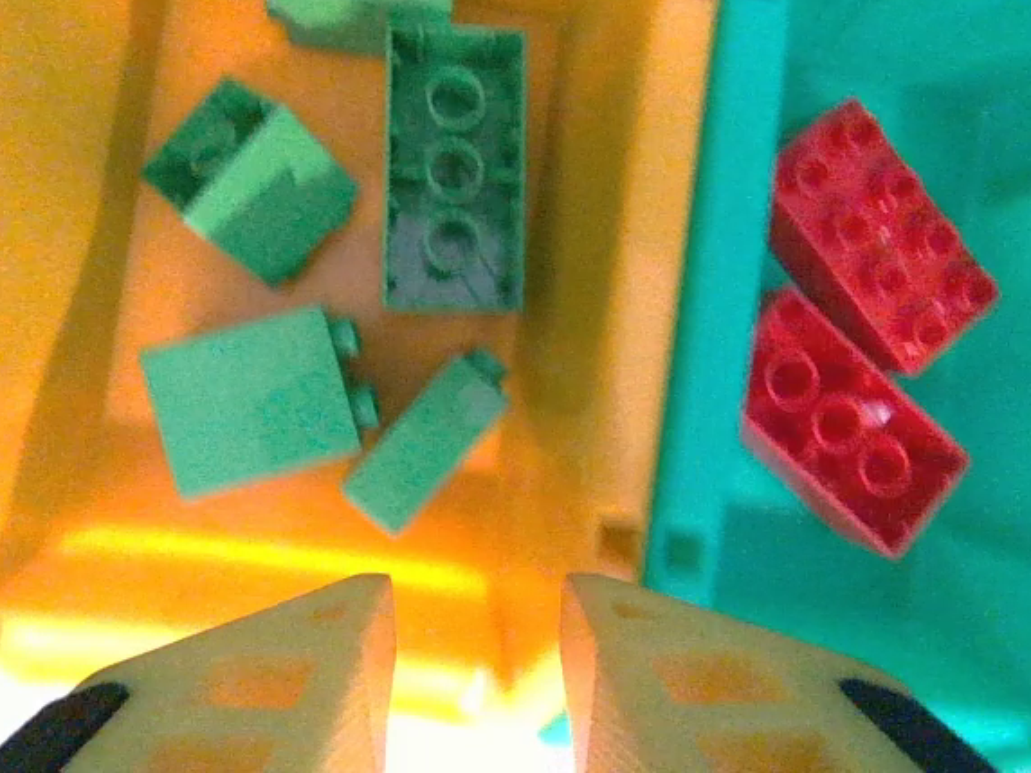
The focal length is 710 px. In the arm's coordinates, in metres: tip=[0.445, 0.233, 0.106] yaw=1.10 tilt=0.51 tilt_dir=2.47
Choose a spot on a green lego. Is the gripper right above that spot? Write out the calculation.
Green lego: at (255, 402)
Going straight down, the gripper lands at: (440, 501)
Error right in the image: about -0.039 m
Error up in the image: about 0.026 m
Image right, in the arm's axes = (cos(yaw), sin(yaw)) = (cos(1.10), sin(1.10)) = (0.454, 0.891)
Image up, in the arm's axes = (-sin(yaw), cos(yaw)) = (-0.891, 0.454)
Move = error right * image right + error up * image up = -0.039 * (0.454, 0.891) + 0.026 * (-0.891, 0.454) = (-0.041, -0.023) m
New position = tip + move = (0.445, 0.233) + (-0.041, -0.023) = (0.404, 0.210) m
Distance to move = sqrt((-0.041)^2 + (-0.023)^2) = 0.047 m
Lined up (within 0.02 m)? 0.047 >= 0.02, so no
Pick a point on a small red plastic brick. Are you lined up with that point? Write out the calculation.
Small red plastic brick: at (858, 236)
Going straight down, the gripper lands at: (440, 501)
Error right in the image: about 0.097 m
Error up in the image: about 0.062 m
Image right, in the arm's axes = (cos(yaw), sin(yaw)) = (cos(1.10), sin(1.10)) = (0.454, 0.891)
Image up, in the arm's axes = (-sin(yaw), cos(yaw)) = (-0.891, 0.454)
Move = error right * image right + error up * image up = 0.097 * (0.454, 0.891) + 0.062 * (-0.891, 0.454) = (-0.011, 0.115) m
New position = tip + move = (0.445, 0.233) + (-0.011, 0.115) = (0.434, 0.348) m
Distance to move = sqrt((-0.011)^2 + 0.115^2) = 0.116 m
Lined up (within 0.02 m)? 0.116 >= 0.02, so no
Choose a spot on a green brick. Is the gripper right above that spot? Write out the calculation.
Green brick: at (419, 453)
Going straight down, the gripper lands at: (440, 501)
Error right in the image: about -0.006 m
Error up in the image: about 0.015 m
Image right, in the arm's axes = (cos(yaw), sin(yaw)) = (cos(1.10), sin(1.10)) = (0.454, 0.891)
Image up, in the arm's axes = (-sin(yaw), cos(yaw)) = (-0.891, 0.454)
Move = error right * image right + error up * image up = -0.006 * (0.454, 0.891) + 0.015 * (-0.891, 0.454) = (-0.016, 0.001) m
New position = tip + move = (0.445, 0.233) + (-0.016, 0.001) = (0.429, 0.234) m
Distance to move = sqrt((-0.016)^2 + 0.001^2) = 0.016 m
Lined up (within 0.02 m)? 0.016 < 0.02, so yes
